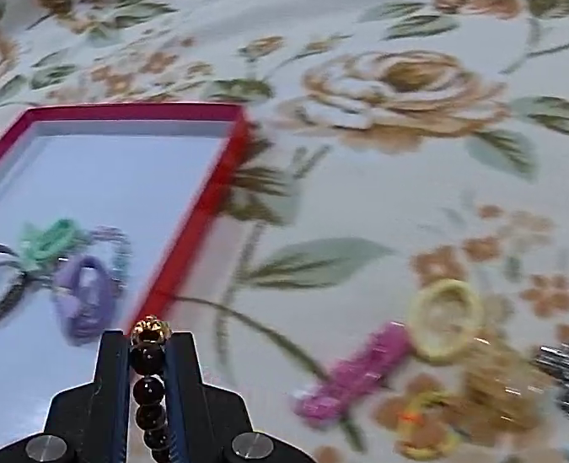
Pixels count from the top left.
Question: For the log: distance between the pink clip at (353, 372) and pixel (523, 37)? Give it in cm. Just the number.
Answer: 29.6

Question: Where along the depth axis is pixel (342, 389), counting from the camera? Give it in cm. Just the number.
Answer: 21.8

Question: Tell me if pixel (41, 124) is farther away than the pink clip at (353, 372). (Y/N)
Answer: Y.

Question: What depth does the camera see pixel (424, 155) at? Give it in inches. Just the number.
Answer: 12.0

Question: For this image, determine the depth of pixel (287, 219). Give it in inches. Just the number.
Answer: 11.9

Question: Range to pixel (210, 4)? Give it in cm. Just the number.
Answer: 49.9

